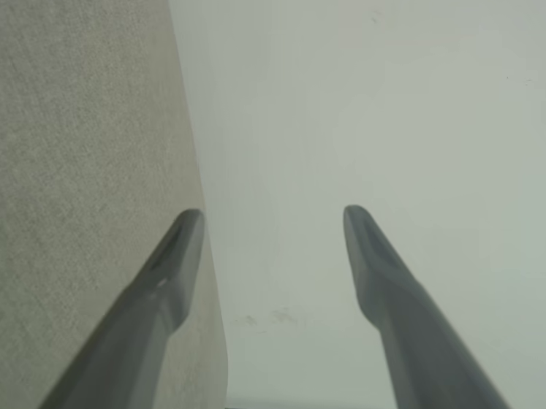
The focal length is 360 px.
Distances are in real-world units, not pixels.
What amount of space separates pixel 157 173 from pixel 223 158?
38.5cm

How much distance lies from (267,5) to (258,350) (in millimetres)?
888

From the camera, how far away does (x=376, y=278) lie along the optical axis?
0.265 feet

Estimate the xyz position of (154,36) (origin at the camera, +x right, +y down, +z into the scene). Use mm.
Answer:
(-98, -140, 295)

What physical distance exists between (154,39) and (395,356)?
30.5 centimetres

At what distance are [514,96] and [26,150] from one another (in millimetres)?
686

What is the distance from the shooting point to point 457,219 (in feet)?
2.397

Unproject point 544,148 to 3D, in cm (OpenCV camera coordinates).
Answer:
(50.1, -10.3, 62.3)

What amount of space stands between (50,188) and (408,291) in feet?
0.587

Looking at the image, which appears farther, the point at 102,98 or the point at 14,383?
the point at 102,98

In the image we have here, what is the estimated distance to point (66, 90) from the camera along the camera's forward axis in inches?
7.49

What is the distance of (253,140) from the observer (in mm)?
661

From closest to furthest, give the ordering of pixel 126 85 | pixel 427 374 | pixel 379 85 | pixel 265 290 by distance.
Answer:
pixel 427 374, pixel 126 85, pixel 379 85, pixel 265 290

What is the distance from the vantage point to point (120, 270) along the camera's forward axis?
250mm

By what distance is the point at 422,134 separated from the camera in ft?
2.064

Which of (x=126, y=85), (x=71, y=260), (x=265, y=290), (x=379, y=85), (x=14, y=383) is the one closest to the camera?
(x=14, y=383)

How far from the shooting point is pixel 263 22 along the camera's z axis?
54.4cm

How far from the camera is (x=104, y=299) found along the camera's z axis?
9.15 inches

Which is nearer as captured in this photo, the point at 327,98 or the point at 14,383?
the point at 14,383

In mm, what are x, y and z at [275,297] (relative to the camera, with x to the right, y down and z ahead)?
(5, 234, 908)

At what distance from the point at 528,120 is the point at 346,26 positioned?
1.200ft

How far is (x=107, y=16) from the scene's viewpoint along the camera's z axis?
0.225 metres

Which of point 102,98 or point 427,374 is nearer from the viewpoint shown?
point 427,374
